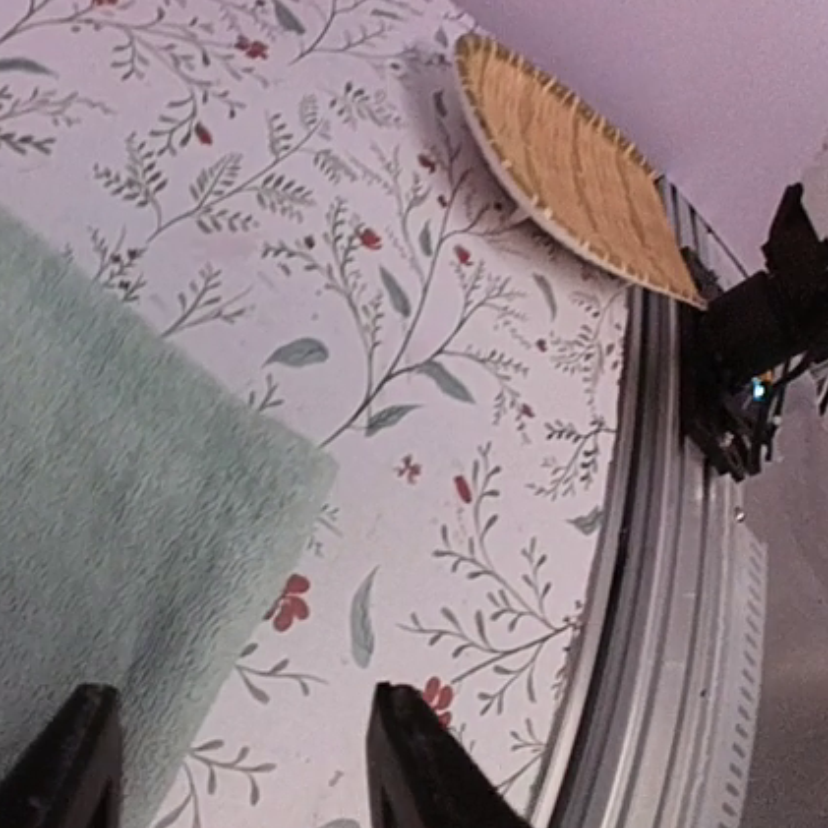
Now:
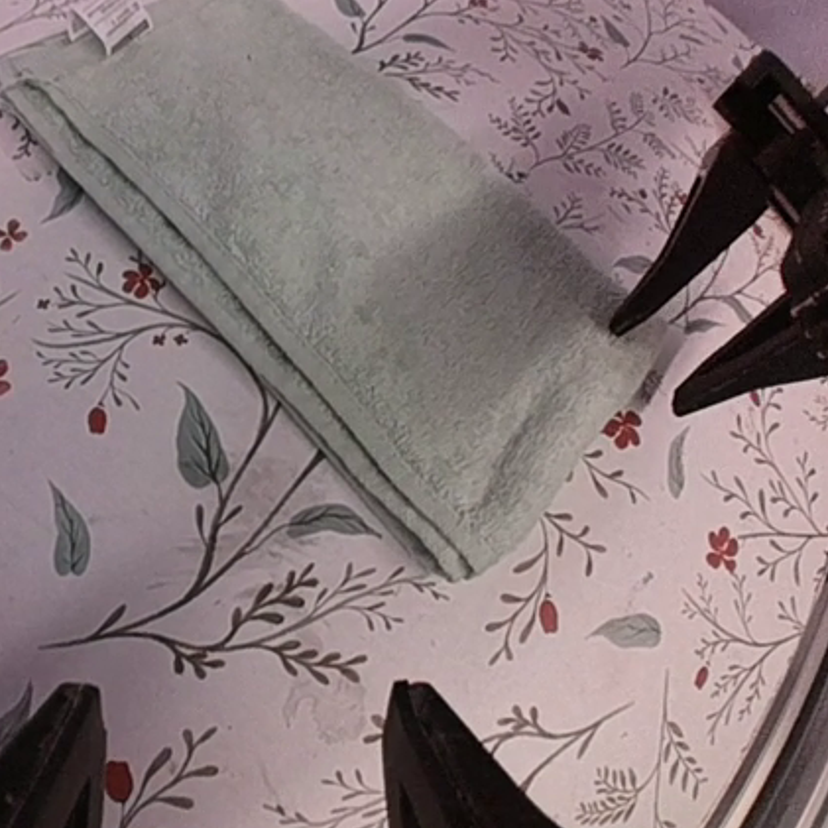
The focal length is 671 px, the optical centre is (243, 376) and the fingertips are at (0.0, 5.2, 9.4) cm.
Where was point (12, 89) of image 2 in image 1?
out of view
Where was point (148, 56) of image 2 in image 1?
out of view
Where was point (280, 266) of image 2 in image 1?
out of view
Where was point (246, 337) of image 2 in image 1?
out of view
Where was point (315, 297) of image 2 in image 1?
out of view
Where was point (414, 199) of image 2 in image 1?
out of view
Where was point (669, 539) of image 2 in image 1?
[359, 721]
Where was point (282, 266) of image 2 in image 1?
out of view
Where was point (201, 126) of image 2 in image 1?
out of view
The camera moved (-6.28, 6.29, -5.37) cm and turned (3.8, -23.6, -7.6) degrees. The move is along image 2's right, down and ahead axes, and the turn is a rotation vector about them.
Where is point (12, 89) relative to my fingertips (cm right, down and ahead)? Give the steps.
Match in image 1: out of view, so can't triangulate
Depth by eye ≈ 22.6 cm
Right of the camera ≈ -8.7 cm
Down from the camera ≈ -10.7 cm
Offset = (right, down, depth) - fingertips = (-8.7, -10.7, 22.6) - (0.0, 5.2, 9.4) = (-8.7, -15.9, 13.2) cm
Is that point where the fingertips would close? no
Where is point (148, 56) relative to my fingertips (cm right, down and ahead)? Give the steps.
Match in image 1: out of view, so can't triangulate
Depth by eye ≈ 24.1 cm
Right of the camera ≈ -3.7 cm
Down from the camera ≈ -12.5 cm
Offset = (right, down, depth) - fingertips = (-3.7, -12.5, 24.1) - (0.0, 5.2, 9.4) = (-3.7, -17.7, 14.7) cm
Is that point where the fingertips would close? no
